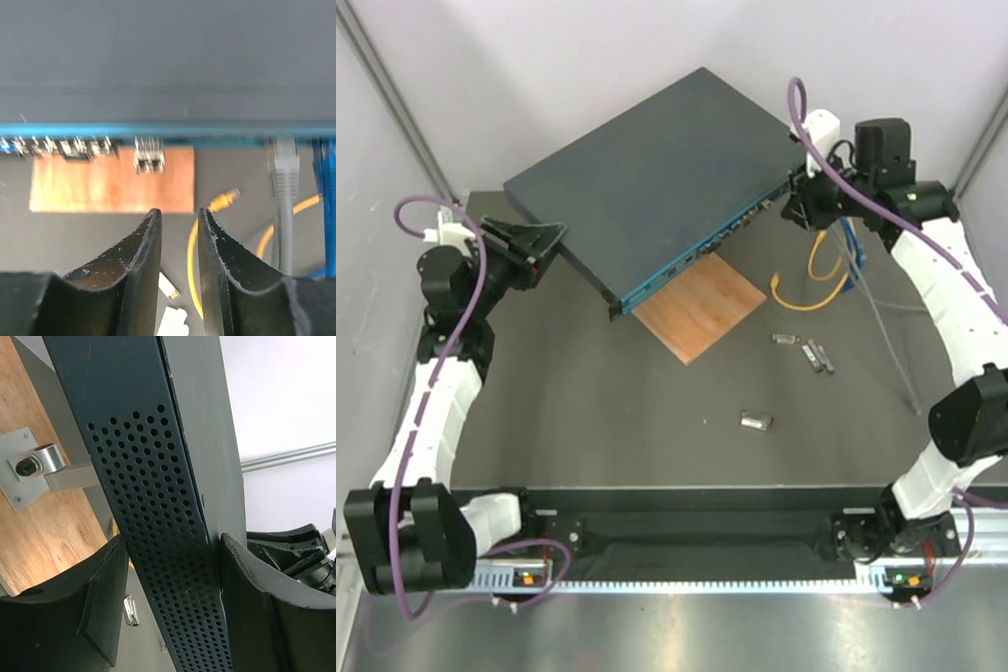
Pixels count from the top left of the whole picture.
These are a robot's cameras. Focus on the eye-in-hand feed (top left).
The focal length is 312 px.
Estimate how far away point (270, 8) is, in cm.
14.8
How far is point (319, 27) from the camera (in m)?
0.15
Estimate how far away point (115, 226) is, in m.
0.42
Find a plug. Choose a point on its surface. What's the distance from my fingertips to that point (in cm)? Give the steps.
Where the fingertips would meet: at (179, 215), depth ≈ 14.9 cm
Plug: at (149, 155), depth ≈ 15.4 cm
Ahead = object depth - fingertip depth = 15.4 - 14.9 = 0.5 cm
Right of the fingertips ≈ -1.5 cm
Down from the fingertips ≈ -2.9 cm
Total distance = sqrt(ahead^2 + right^2 + down^2) = sqrt(0.5^2 + (-1.5)^2 + (-2.9)^2) = 3.3 cm
